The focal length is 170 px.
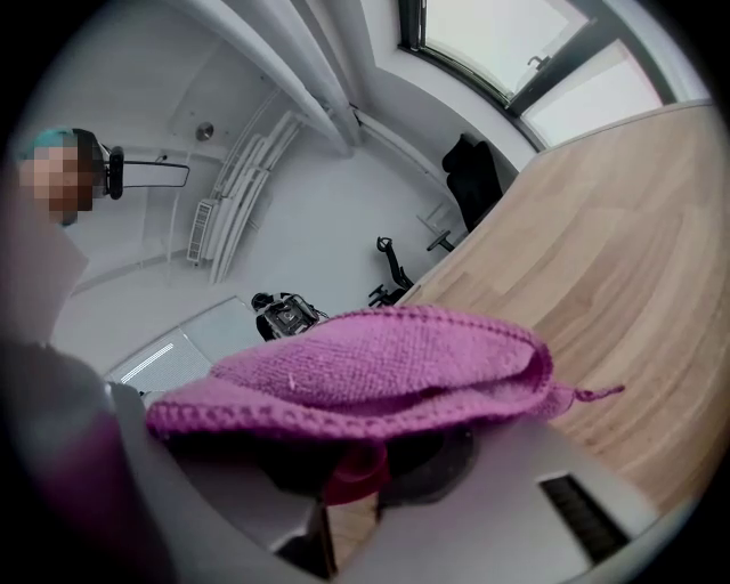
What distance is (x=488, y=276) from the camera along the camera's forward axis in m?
0.274

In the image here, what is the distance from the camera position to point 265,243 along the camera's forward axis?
99.08 inches

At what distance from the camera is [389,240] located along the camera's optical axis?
1.855 meters

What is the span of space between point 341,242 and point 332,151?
1278mm

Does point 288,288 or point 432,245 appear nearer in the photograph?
point 432,245

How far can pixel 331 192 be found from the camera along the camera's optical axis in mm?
2096

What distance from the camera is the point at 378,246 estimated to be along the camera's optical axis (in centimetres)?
201.4

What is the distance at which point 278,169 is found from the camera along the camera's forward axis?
2098mm

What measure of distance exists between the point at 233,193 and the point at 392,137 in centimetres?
207.9

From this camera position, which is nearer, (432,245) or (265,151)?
(432,245)

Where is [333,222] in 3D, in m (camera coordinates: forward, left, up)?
(2.226, 0.469, 0.955)

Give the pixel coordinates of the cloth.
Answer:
[365,382]

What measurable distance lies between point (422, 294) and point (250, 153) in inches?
106.06

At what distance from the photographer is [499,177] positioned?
82.3cm

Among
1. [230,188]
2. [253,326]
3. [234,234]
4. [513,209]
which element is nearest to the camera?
[513,209]

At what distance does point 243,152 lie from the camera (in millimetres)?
1526

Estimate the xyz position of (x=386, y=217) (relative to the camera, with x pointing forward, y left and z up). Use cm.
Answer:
(208.0, -22.9, 96.5)

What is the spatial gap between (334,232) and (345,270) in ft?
1.828
